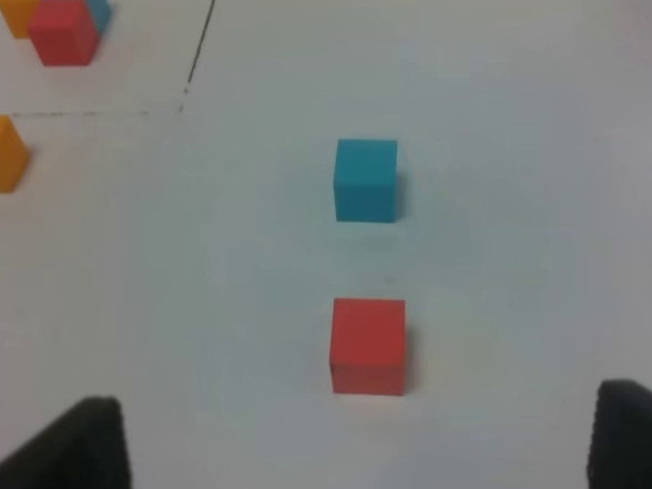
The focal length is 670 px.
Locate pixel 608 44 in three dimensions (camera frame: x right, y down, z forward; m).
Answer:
(0.238, -0.168, 0.572)

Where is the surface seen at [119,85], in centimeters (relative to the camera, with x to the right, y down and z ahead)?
(-17.3, -13.3, 56.5)

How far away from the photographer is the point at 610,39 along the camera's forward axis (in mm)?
577

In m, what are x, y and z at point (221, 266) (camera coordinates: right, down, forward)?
(-0.069, 0.015, 0.440)

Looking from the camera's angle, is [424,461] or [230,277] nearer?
[424,461]

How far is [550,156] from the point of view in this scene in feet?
1.611

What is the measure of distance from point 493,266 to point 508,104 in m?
0.163

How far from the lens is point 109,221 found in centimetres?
47.0

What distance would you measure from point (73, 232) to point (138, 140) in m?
0.097

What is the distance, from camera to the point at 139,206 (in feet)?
1.567

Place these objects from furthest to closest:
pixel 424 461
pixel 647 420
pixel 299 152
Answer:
pixel 299 152
pixel 424 461
pixel 647 420

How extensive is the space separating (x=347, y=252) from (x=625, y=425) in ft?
1.112

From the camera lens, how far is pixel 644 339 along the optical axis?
15.40 inches

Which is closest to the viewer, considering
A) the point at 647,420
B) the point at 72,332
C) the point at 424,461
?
the point at 647,420

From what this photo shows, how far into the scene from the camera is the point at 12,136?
49.2cm

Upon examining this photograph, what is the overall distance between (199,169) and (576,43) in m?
0.335

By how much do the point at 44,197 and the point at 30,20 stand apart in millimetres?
166

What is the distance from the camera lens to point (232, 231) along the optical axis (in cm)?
45.9

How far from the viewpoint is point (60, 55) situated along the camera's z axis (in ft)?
1.868

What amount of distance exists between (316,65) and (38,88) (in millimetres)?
234

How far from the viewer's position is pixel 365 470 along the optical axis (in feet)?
1.145

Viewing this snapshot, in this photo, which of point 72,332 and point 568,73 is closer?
point 72,332

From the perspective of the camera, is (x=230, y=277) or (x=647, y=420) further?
(x=230, y=277)
